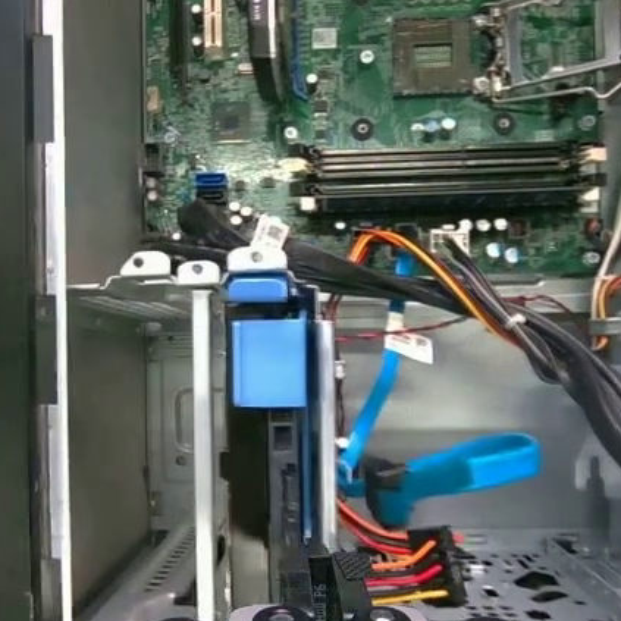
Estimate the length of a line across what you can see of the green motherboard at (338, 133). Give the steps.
True span ~ 24.3 cm
Edge pixels: (146, 132), (600, 136)
Apparent span = sqrt((600 - 146)**2 + (136 - 132)**2) = 454 px
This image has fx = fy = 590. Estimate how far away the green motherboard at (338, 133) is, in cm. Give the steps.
Distance = focal length * true span / apparent span = 590 * 24.3 / 454 = 31.6 cm
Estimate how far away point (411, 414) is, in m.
0.328
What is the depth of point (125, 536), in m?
0.272
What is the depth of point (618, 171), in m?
0.311
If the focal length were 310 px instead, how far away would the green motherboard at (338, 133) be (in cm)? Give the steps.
Distance = focal length * true span / apparent span = 310 * 24.3 / 454 = 16.6 cm
